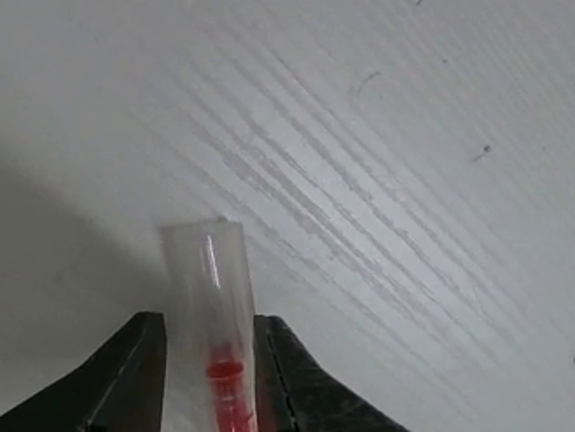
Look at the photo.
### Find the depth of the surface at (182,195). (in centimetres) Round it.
15 cm.

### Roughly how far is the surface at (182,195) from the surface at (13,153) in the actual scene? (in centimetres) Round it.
~4 cm

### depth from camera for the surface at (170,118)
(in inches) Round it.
I'd say 6 in.

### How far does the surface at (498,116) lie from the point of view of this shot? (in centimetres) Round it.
Roughly 17 cm.

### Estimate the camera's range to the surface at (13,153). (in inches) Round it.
Its depth is about 5 in.

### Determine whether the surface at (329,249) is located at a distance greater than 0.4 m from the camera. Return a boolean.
False

